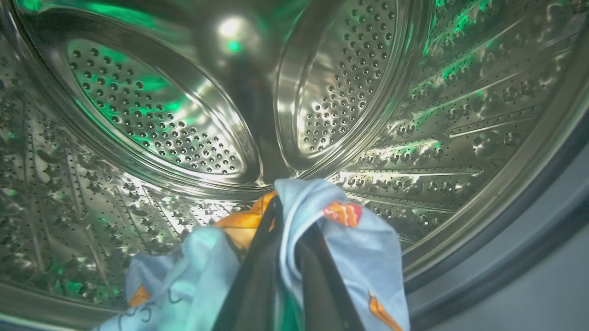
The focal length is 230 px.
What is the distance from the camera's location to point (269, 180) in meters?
0.411

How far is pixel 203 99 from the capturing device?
31.9cm

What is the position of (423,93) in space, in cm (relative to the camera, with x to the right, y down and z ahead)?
(19.1, -12.2, 32.2)

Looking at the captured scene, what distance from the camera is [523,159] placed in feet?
0.408

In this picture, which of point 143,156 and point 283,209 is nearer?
point 283,209

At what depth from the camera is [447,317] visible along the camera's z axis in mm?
133

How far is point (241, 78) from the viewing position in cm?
30.6

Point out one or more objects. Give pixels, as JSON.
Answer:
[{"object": "steel drum", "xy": [160, 115]}]

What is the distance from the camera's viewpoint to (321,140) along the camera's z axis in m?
0.403

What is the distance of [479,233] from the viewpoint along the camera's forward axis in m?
0.136

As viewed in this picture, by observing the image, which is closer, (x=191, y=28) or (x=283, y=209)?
(x=283, y=209)

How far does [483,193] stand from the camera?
14.4cm

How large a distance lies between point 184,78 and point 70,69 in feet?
0.453

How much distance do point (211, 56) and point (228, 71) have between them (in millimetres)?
26

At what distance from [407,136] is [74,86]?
0.462 m

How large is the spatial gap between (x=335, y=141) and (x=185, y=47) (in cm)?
26.1

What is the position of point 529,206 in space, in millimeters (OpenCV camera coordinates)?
(127, 15, 114)

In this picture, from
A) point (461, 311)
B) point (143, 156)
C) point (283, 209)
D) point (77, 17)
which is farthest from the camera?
point (143, 156)
